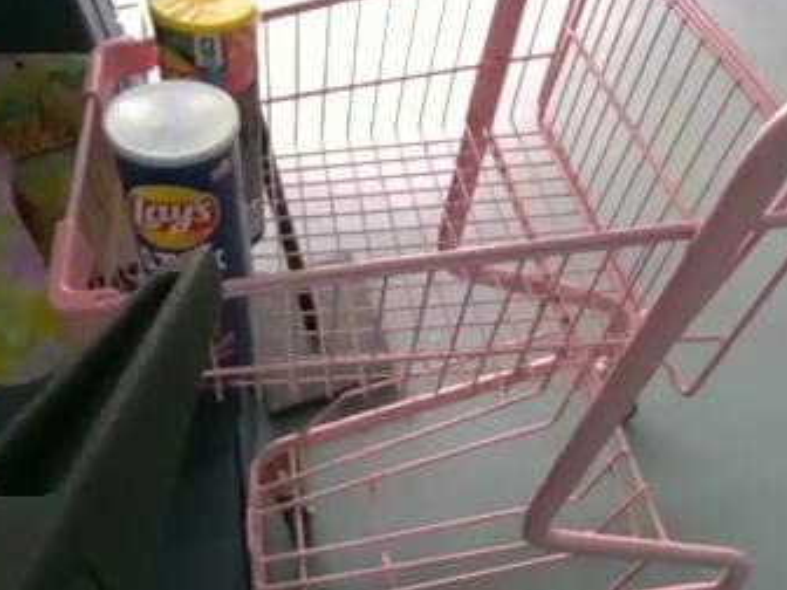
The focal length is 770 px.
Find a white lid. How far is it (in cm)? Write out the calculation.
Pixel: (172, 115)
Edge pixels: (104, 122), (237, 122)
Span in the image = 237 - 104 = 133 px
Physical span ≈ 6.7 cm
Distance = focal length * physical span / span in the image = 770 * 6.7 / 133 = 38.8 cm
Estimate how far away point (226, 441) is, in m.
1.049
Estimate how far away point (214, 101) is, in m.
0.420
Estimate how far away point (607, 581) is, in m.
1.064
